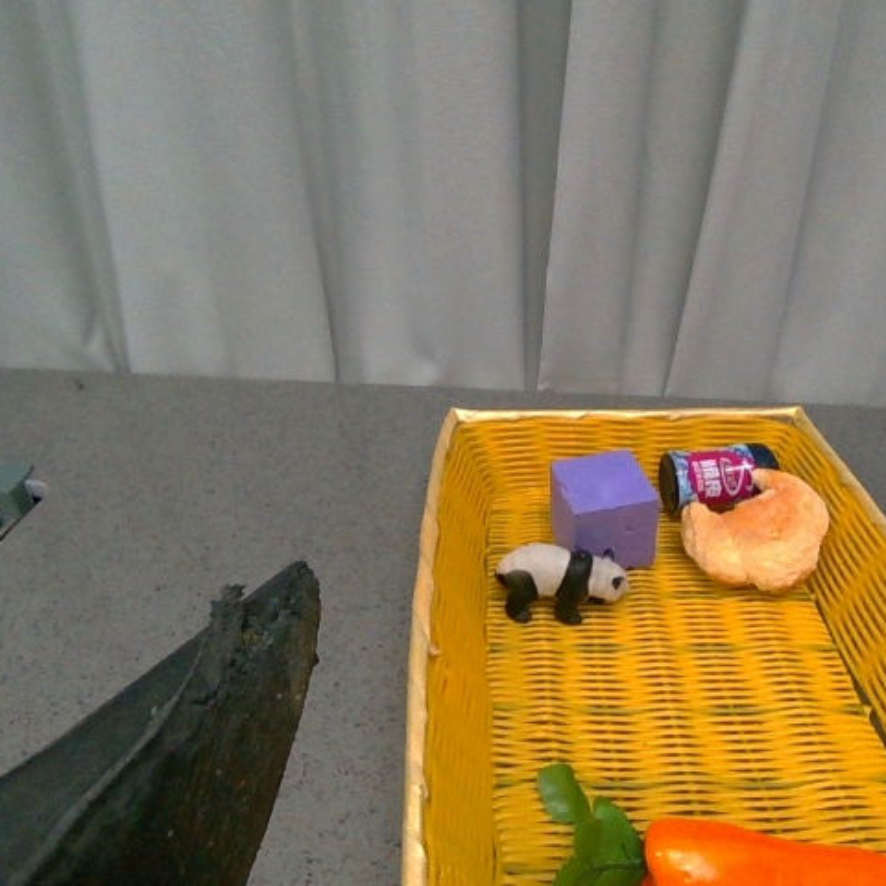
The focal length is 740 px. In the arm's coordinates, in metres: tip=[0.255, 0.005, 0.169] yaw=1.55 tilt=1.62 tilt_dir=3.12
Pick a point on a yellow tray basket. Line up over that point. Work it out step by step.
Yellow tray basket: pixel (434, 610)
Where the gripper would land: below the image
Gap right in the image ~ -0.066 m
Gap up in the image ~ 0.223 m
Image right, in the arm's axes = (cos(yaw), sin(yaw)) = (cos(1.55), sin(1.55)) = (0.021, 1.000)
Image up, in the arm's axes = (-sin(yaw), cos(yaw)) = (-1.000, 0.021)
Move = gap right * image right + gap up * image up = -0.066 * (0.021, 1.000) + 0.223 * (-1.000, 0.021) = (-0.224, -0.061) m
New position = tip + move = (0.255, 0.005) + (-0.224, -0.061) = (0.031, -0.056) m
Length of the move = sqrt((-0.224)**2 + (-0.061)**2) = 0.232 m
Lined up before moving (within 0.02 m)? 0.232 >= 0.02, so no
